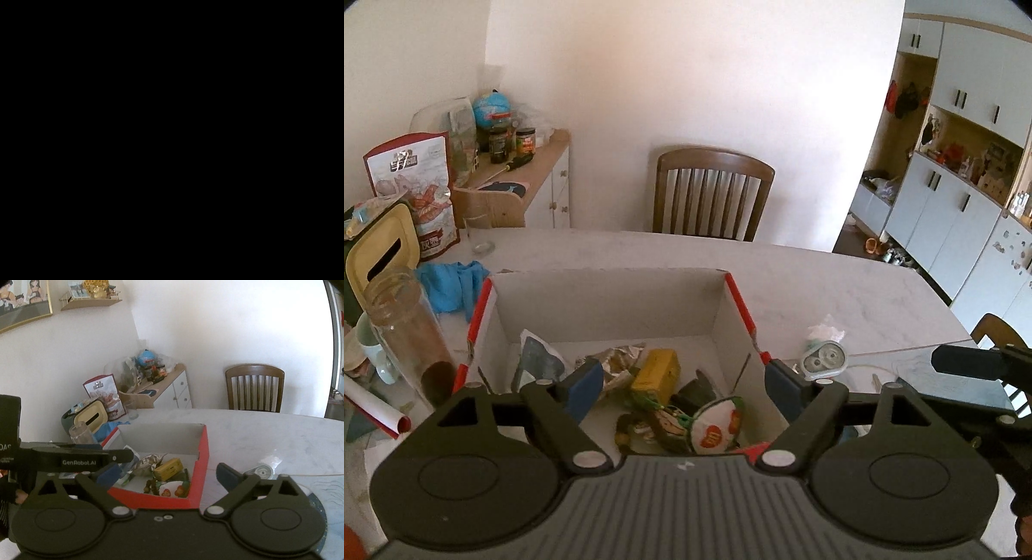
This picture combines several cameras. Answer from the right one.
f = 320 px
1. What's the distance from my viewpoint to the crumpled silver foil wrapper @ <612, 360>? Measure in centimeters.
30.9
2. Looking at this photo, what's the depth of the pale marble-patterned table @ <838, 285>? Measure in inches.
23.1
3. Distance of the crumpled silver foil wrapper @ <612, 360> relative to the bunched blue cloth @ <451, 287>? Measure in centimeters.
27.7
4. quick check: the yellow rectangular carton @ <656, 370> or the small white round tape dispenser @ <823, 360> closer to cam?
yellow rectangular carton
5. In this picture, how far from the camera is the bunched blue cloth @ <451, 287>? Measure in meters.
0.372
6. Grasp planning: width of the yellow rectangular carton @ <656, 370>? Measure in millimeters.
44
